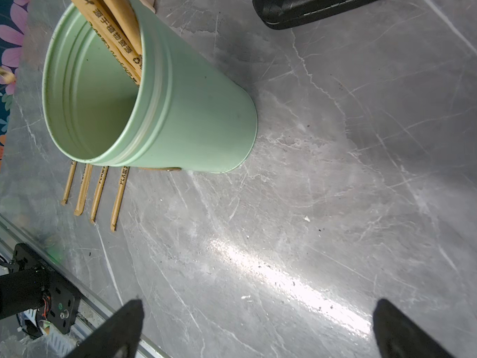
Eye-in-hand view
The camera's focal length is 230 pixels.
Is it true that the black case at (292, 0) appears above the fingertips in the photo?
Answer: Yes.
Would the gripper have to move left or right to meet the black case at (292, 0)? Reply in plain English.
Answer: Measured against the claw, the black case at (292, 0) lies right.
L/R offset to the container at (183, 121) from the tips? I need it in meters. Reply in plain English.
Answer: The sideways correction needed to align the end effector with the container at (183, 121) is 0.047 m left.
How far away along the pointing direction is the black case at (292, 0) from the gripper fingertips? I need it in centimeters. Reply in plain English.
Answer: The forward distance from the fingertips along the gripper's pointing direction to the black case at (292, 0) is 20.8 cm.
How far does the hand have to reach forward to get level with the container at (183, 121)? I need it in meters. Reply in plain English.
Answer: The container at (183, 121) lies ahead of the gripper tips, along the gripper axis, by 0.096 m.
